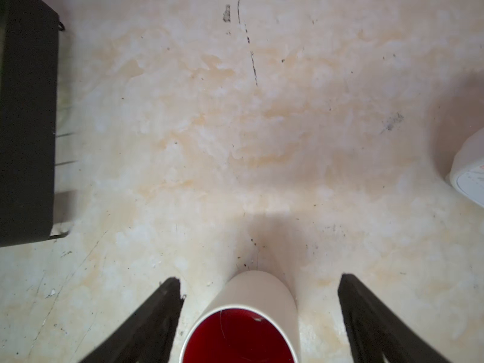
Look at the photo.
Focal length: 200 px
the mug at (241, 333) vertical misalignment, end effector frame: 140 mm down.
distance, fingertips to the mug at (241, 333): 153 mm.
